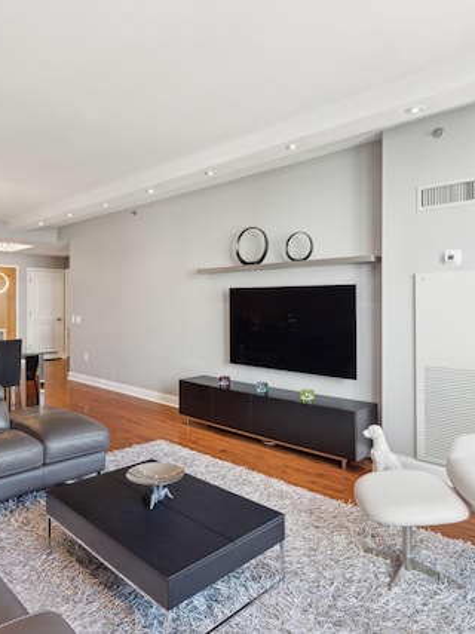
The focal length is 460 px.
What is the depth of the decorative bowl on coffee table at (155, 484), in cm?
233.4
